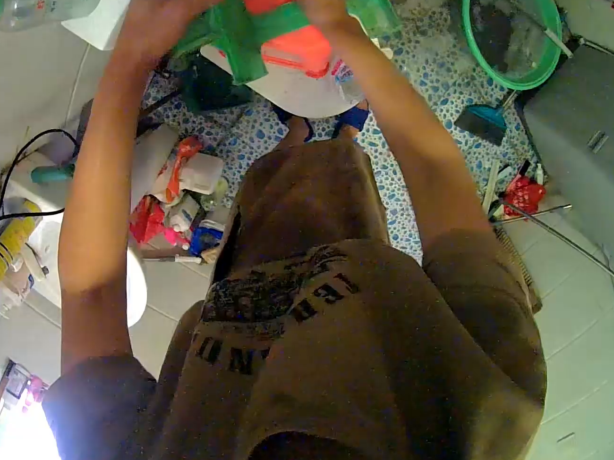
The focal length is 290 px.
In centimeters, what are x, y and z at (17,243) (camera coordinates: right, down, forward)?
(-67.4, 5.7, 42.9)

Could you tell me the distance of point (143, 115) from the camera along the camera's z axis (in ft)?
3.366

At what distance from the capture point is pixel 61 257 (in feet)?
0.630

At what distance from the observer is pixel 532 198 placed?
1260 millimetres

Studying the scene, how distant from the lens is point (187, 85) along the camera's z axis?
0.984 metres

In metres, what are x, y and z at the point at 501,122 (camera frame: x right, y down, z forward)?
(0.959, -0.477, 1.103)

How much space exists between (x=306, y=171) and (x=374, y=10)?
1.289 ft

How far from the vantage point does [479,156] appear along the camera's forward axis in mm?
1236

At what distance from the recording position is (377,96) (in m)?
0.313

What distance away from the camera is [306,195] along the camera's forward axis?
2.001 ft

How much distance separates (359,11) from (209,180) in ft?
3.084

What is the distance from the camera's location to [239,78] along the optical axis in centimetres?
38.9

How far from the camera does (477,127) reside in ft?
3.685

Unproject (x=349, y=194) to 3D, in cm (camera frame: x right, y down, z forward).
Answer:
(9.1, -7.4, 61.2)
